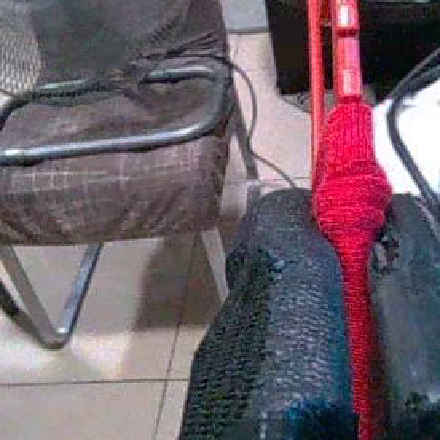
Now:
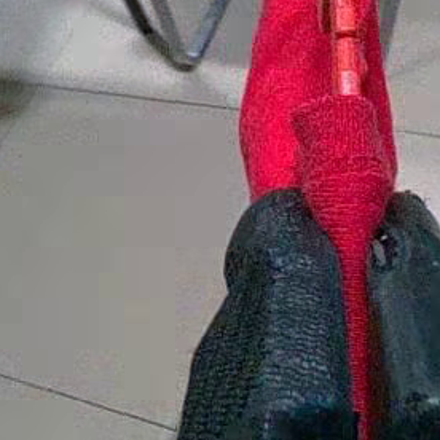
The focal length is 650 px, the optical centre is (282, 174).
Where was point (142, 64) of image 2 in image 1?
[10, 348]
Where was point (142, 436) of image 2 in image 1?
out of view
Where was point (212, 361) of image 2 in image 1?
on the gripper
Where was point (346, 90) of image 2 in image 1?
on the gripper
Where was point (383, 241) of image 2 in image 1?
on the gripper
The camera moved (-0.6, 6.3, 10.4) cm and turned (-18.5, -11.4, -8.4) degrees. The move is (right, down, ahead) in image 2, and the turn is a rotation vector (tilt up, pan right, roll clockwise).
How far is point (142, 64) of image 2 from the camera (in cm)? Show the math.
Same point in image 1: (10, 348)
Lens distortion: small
With the camera's turn undone = (10, 348) rotated by (18.5, 11.4, 8.4) degrees = (151, 101)
Shift in y = 101 - 64 = 37 px
Pixels from centre = 101 - 174 = -73 px
Depth = (focal length * move down - pixels from centre * move ahead) / shift = (650 * 6.3 - (-73) * 10.4) / 37 = (4095 - (-759.2)) / 37 = 4854.2 / 37 = 131.2 cm
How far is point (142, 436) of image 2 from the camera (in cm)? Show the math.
Same point in image 1: out of view, so can't triangulate
Depth ≈ 89.9 cm
